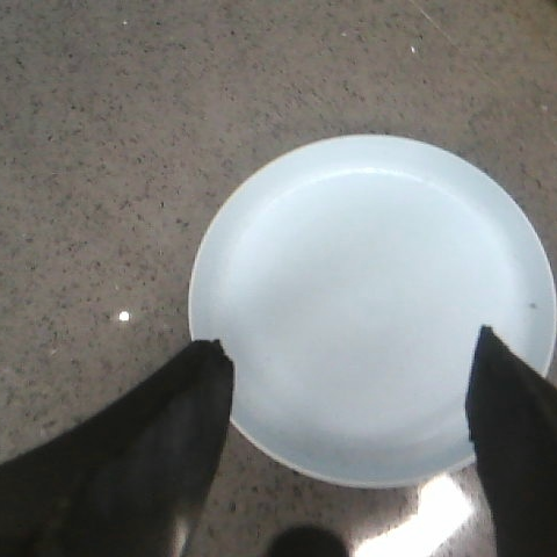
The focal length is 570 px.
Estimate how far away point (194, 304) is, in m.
0.275
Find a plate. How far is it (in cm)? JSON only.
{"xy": [353, 269], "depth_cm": 30.2}
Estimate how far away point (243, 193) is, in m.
0.298
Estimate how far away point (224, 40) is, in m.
0.350
